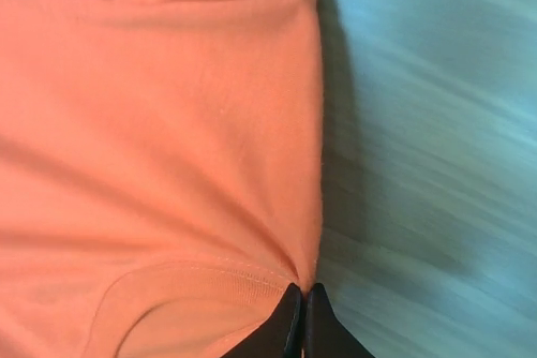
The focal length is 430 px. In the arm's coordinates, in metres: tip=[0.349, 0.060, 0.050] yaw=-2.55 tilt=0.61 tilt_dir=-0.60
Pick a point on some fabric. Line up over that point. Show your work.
Fabric: at (150, 119)
Spot straight below the gripper: (328, 262)
Offset right in the picture: about -0.066 m
Offset up in the picture: about 0.059 m
Picture right, in the arm's axes = (cos(yaw), sin(yaw)) = (cos(-2.55), sin(-2.55)) = (-0.830, -0.558)
Picture up, in the arm's axes = (-sin(yaw), cos(yaw)) = (0.558, -0.830)
Move = offset right * picture right + offset up * picture up = -0.066 * (-0.830, -0.558) + 0.059 * (0.558, -0.830) = (0.088, -0.012) m
Goal = tip + move = (0.349, 0.060) + (0.088, -0.012) = (0.437, 0.048) m
Distance to move = sqrt(0.088^2 + (-0.012)^2) = 0.089 m
Already lined up (within 0.02 m)? 0.089 >= 0.02, so no
